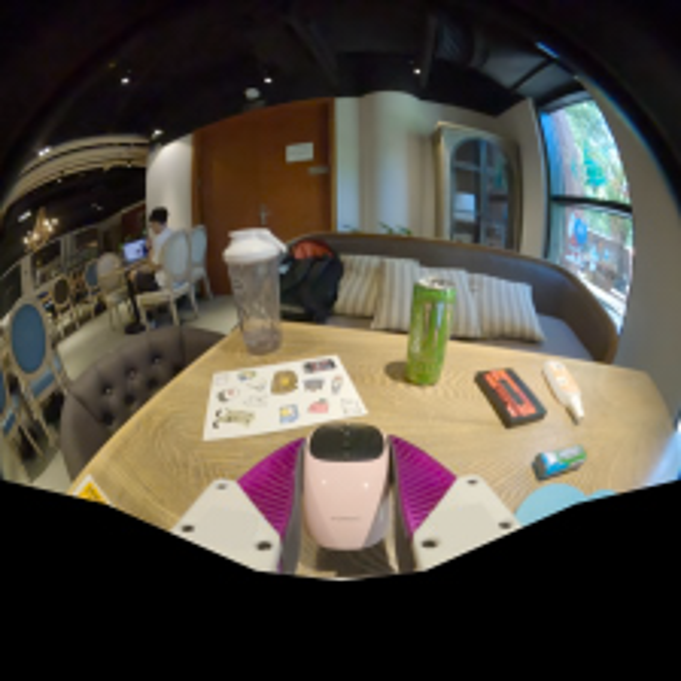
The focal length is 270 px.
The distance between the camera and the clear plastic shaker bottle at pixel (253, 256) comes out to 39.0 centimetres.
